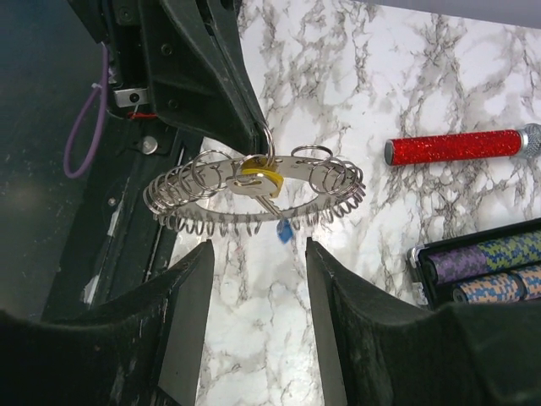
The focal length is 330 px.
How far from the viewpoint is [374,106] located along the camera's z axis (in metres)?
0.53

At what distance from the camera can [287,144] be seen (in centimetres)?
51.4

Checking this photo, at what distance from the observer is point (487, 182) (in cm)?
49.5

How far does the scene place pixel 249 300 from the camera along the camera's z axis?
0.46 meters

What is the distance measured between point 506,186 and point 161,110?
1.682ft

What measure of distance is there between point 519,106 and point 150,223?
607 mm

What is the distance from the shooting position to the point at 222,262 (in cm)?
46.9

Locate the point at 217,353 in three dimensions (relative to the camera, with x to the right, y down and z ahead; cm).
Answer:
(-7.3, 19.8, 43.8)

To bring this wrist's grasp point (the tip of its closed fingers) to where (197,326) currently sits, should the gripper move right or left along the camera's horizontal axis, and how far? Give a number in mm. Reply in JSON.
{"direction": "left", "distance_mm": 21}

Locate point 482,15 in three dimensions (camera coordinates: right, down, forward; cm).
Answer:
(37.1, -33.5, 58.1)

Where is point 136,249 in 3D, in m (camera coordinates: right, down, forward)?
(-0.196, 0.064, 0.476)

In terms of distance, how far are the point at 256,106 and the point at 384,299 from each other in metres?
0.12

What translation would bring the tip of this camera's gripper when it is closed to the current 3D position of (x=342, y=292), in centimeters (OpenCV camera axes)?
(2.5, 0.4, -6.1)

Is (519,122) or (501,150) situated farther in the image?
(519,122)

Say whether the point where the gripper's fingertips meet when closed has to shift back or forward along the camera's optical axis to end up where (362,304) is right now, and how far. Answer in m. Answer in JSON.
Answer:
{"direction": "back", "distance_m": 0.069}

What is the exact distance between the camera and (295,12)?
1.894ft

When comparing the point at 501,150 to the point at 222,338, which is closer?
the point at 222,338

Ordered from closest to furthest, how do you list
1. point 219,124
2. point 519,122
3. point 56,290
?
point 219,124
point 56,290
point 519,122

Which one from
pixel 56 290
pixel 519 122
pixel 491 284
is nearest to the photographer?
pixel 491 284

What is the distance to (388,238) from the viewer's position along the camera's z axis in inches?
18.68

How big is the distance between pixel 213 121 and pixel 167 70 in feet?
0.14

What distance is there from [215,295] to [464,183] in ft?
1.31

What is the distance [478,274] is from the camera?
42.6 centimetres

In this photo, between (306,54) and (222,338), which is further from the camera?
(306,54)

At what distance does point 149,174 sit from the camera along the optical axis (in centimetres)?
50.3

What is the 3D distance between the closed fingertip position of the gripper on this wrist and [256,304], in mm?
327

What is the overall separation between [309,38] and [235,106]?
0.47 metres
